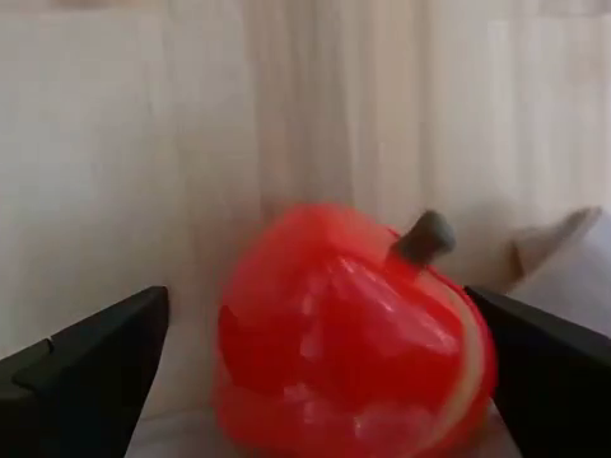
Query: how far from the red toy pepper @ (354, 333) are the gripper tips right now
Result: About 1.5 in straight-line.
